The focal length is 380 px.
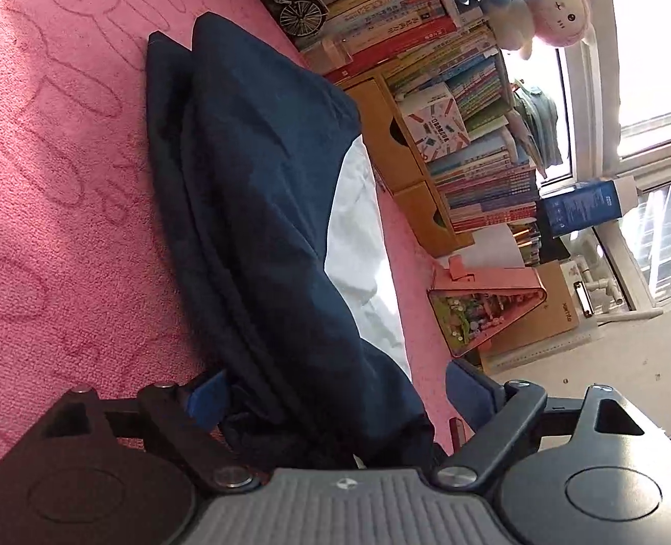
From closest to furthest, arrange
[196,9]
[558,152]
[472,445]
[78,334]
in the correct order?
1. [472,445]
2. [78,334]
3. [196,9]
4. [558,152]

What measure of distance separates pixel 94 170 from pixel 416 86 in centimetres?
60.0

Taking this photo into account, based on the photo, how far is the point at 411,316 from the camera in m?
0.578

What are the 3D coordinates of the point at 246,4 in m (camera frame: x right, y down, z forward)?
(-0.106, -0.311, 0.356)

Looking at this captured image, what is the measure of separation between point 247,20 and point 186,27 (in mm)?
151

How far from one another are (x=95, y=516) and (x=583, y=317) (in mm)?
1001

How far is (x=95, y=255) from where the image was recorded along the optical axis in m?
0.127

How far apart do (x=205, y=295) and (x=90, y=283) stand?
4.9 centimetres

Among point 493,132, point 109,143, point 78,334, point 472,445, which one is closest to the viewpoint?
point 472,445

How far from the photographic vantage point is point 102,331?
0.121m

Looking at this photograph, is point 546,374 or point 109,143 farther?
point 546,374

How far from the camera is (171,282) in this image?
16.1 centimetres

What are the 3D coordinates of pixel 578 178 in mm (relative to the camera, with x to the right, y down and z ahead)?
(713, -278, 937)

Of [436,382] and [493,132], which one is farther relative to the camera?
[493,132]

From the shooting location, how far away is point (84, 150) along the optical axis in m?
0.130

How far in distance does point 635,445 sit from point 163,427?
10.1 centimetres

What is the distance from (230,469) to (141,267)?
0.372 ft

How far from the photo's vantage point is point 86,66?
136 millimetres

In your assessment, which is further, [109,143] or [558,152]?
[558,152]

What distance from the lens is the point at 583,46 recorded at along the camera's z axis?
1.957 ft

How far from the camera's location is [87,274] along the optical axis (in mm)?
121

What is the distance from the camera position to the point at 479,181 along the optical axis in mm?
744

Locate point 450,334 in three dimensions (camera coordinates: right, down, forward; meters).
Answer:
(0.245, 0.131, 0.779)
